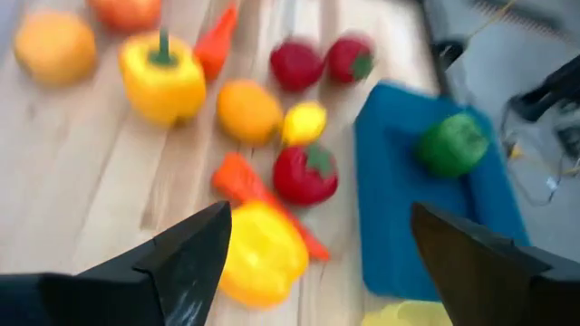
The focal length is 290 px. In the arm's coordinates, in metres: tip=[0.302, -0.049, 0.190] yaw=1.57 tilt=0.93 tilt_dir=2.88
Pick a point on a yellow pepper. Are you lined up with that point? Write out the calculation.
Yellow pepper: pixel (266, 261)
Going straight down, the gripper lands at: (248, 275)
Error right in the image: about 0.013 m
Error up in the image: about 0.011 m
Image right, in the arm's axes = (cos(yaw), sin(yaw)) = (cos(1.57), sin(1.57)) = (0.001, 1.000)
Image up, in the arm's axes = (-sin(yaw), cos(yaw)) = (-1.000, 0.001)
Move = error right * image right + error up * image up = 0.013 * (0.001, 1.000) + 0.011 * (-1.000, 0.001) = (-0.011, 0.013) m
Target = tip + move = (0.302, -0.049) + (-0.011, 0.013) = (0.291, -0.036) m
Length of the move = sqrt((-0.011)^2 + 0.013^2) = 0.017 m
Lined up (within 0.02 m)? 0.017 < 0.02, so yes
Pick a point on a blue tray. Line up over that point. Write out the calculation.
Blue tray: pixel (400, 113)
Going straight down, the gripper lands at: (248, 275)
Error right in the image: about 0.201 m
Error up in the image: about 0.234 m
Image right, in the arm's axes = (cos(yaw), sin(yaw)) = (cos(1.57), sin(1.57)) = (0.001, 1.000)
Image up, in the arm's axes = (-sin(yaw), cos(yaw)) = (-1.000, 0.001)
Move = error right * image right + error up * image up = 0.201 * (0.001, 1.000) + 0.234 * (-1.000, 0.001) = (-0.234, 0.201) m
Target = tip + move = (0.302, -0.049) + (-0.234, 0.201) = (0.068, 0.152) m
Length of the move = sqrt((-0.234)^2 + 0.201^2) = 0.308 m
Lined up before moving (within 0.02 m)? 0.308 >= 0.02, so no
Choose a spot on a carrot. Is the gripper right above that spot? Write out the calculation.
Carrot: pixel (236, 180)
Going straight down, the gripper lands at: (248, 275)
Error right in the image: about -0.012 m
Error up in the image: about 0.093 m
Image right, in the arm's axes = (cos(yaw), sin(yaw)) = (cos(1.57), sin(1.57)) = (0.001, 1.000)
Image up, in the arm's axes = (-sin(yaw), cos(yaw)) = (-1.000, 0.001)
Move = error right * image right + error up * image up = -0.012 * (0.001, 1.000) + 0.093 * (-1.000, 0.001) = (-0.093, -0.012) m
Target = tip + move = (0.302, -0.049) + (-0.093, -0.012) = (0.209, -0.061) m
Length of the move = sqrt((-0.093)^2 + (-0.012)^2) = 0.094 m
Lined up (within 0.02 m)? 0.094 >= 0.02, so no
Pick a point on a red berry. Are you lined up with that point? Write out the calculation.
Red berry: pixel (296, 63)
Going straight down, the gripper lands at: (248, 275)
Error right in the image: about 0.038 m
Error up in the image: about 0.246 m
Image right, in the arm's axes = (cos(yaw), sin(yaw)) = (cos(1.57), sin(1.57)) = (0.001, 1.000)
Image up, in the arm's axes = (-sin(yaw), cos(yaw)) = (-1.000, 0.001)
Move = error right * image right + error up * image up = 0.038 * (0.001, 1.000) + 0.246 * (-1.000, 0.001) = (-0.246, 0.038) m
Target = tip + move = (0.302, -0.049) + (-0.246, 0.038) = (0.056, -0.011) m
Length of the move = sqrt((-0.246)^2 + 0.038^2) = 0.249 m
Lined up (within 0.02 m)? 0.249 >= 0.02, so no
